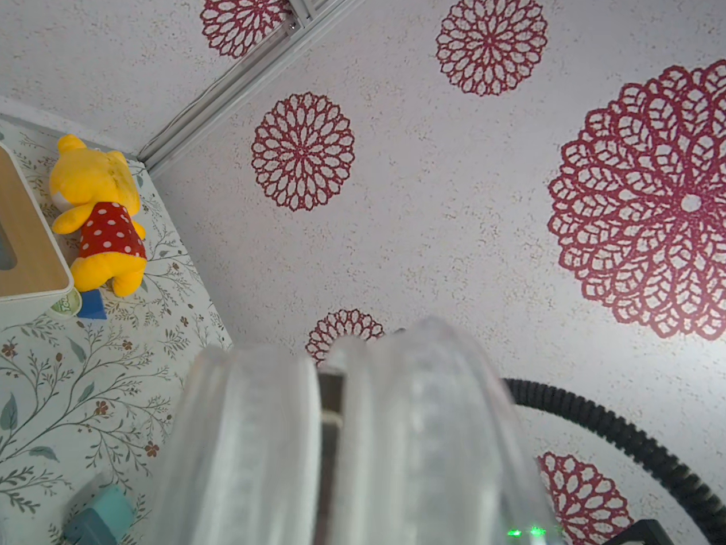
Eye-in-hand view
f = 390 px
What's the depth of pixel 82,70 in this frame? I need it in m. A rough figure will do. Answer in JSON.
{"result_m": 0.52}
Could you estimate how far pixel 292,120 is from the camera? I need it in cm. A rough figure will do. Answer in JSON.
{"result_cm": 72}
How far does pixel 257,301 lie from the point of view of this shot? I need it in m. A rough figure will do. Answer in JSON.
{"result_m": 0.77}
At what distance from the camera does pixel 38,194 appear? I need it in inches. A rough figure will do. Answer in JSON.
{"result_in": 18}
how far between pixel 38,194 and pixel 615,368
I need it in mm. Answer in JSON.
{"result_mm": 881}
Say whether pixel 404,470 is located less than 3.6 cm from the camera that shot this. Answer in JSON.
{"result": false}
